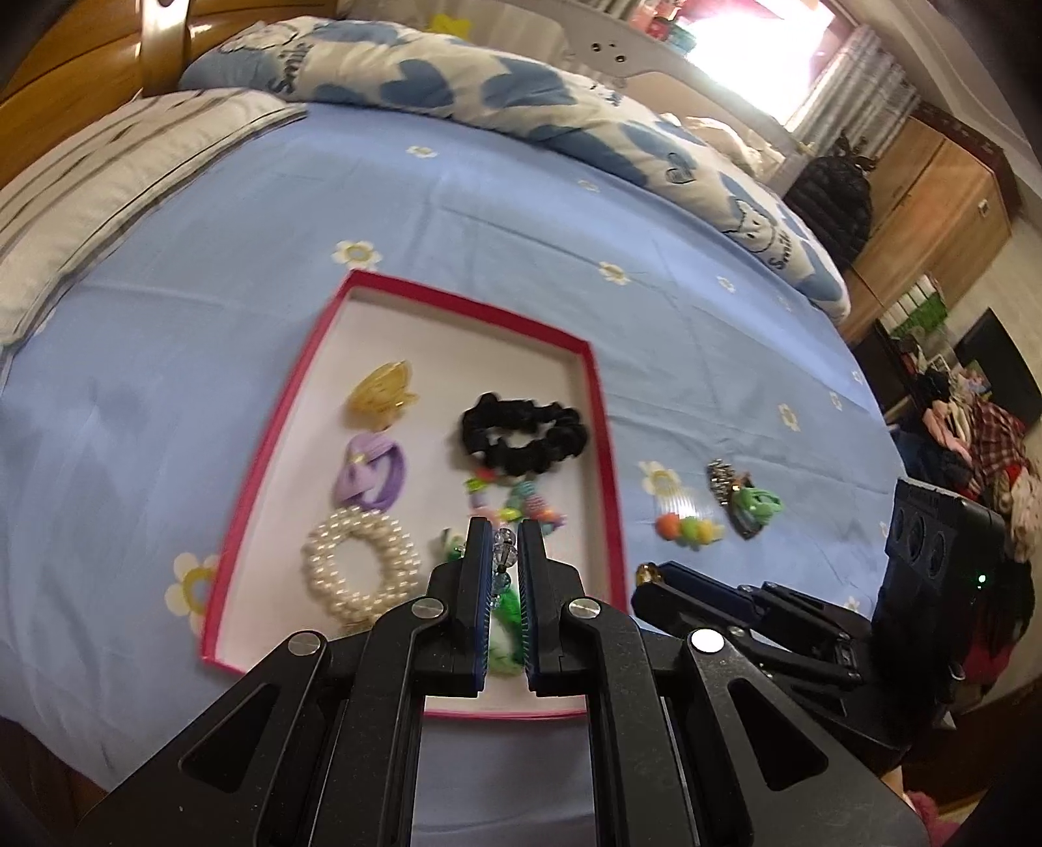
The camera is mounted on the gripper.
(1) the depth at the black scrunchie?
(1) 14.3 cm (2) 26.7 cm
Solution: 2
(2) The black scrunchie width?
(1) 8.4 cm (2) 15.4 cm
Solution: 1
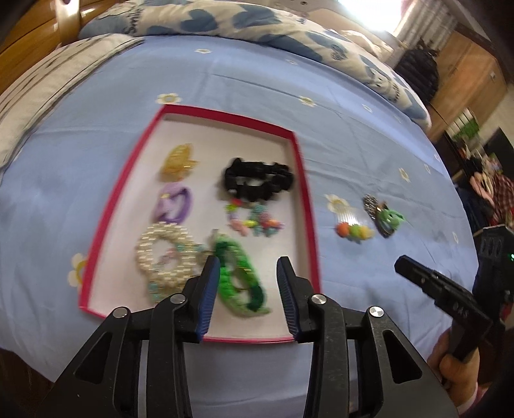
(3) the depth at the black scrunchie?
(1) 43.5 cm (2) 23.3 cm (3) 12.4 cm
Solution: 2
